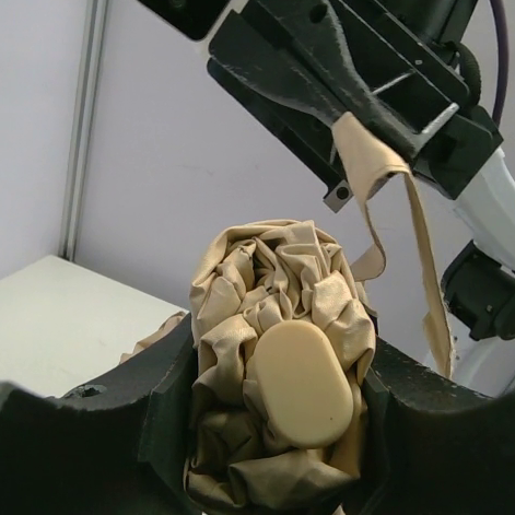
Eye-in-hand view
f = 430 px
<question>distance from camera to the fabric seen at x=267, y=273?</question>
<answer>11 cm</answer>
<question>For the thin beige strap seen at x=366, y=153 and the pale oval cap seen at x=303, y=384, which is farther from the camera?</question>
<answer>The thin beige strap</answer>
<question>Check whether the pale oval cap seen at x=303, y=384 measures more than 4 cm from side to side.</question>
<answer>No</answer>
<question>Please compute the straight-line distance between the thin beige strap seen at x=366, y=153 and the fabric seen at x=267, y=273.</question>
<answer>6 cm</answer>
